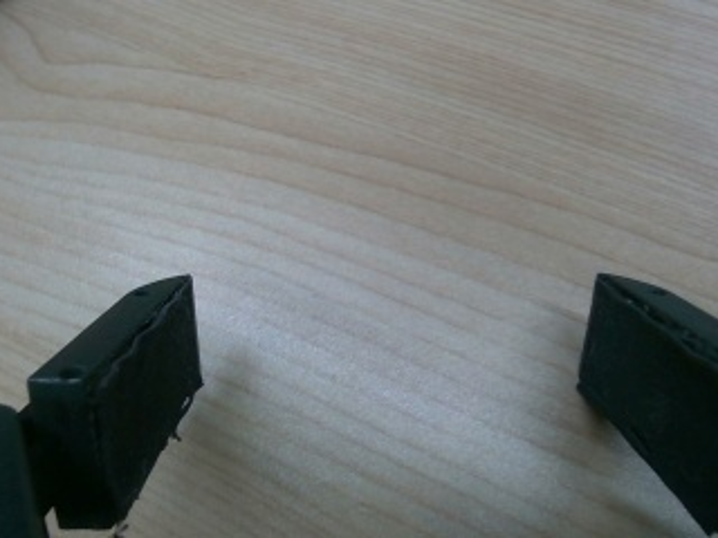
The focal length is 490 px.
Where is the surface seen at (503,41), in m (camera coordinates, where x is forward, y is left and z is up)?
(0.143, -0.042, 0.067)

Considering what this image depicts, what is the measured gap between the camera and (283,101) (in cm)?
13.9

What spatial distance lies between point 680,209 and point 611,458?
0.062 metres

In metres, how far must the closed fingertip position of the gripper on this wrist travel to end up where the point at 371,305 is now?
0.004

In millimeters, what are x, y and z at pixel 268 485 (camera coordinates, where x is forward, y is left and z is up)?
(98, 18, -44)

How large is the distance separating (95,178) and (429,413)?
107mm

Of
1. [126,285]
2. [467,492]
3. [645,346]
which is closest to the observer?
[645,346]

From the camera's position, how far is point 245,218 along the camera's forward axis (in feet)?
0.406

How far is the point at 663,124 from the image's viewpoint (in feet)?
0.421

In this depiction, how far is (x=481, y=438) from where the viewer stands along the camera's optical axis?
10.0 centimetres

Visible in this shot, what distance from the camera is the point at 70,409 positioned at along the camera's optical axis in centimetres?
5.8

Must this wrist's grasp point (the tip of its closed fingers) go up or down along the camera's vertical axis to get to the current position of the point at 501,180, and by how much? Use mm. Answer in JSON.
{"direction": "up", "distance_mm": 29}

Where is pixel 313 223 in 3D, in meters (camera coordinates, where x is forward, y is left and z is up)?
(0.122, 0.012, 0.011)

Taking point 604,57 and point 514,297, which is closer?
point 514,297

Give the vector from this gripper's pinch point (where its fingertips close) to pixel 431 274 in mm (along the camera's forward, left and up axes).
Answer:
(2, -10, 5)

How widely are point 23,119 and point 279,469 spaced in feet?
0.415

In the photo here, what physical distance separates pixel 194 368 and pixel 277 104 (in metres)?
0.080

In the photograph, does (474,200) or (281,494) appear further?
(474,200)

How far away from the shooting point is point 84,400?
5.8 cm

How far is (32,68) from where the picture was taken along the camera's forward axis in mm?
150

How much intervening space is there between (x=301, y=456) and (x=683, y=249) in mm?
98

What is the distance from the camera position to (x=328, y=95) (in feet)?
0.455

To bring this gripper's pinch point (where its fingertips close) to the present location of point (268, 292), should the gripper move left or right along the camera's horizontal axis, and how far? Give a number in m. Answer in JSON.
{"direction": "left", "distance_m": 0.028}

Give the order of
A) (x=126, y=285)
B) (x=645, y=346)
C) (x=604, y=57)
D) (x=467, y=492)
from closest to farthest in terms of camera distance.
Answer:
(x=645, y=346) → (x=467, y=492) → (x=126, y=285) → (x=604, y=57)

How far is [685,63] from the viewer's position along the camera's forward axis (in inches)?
5.36

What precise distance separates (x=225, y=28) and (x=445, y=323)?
11.6 cm
